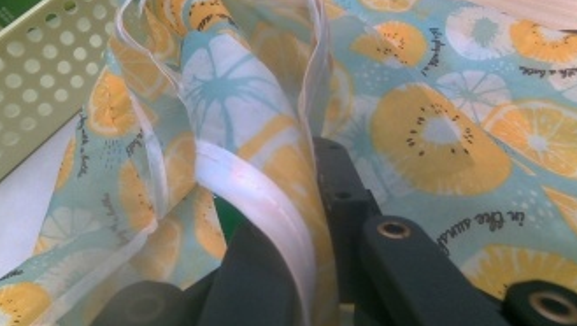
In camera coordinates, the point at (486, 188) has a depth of 0.160 metres.
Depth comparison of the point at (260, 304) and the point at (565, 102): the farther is the point at (565, 102).
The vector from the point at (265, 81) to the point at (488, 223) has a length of 0.116 metres.
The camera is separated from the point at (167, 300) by 0.057 metres.
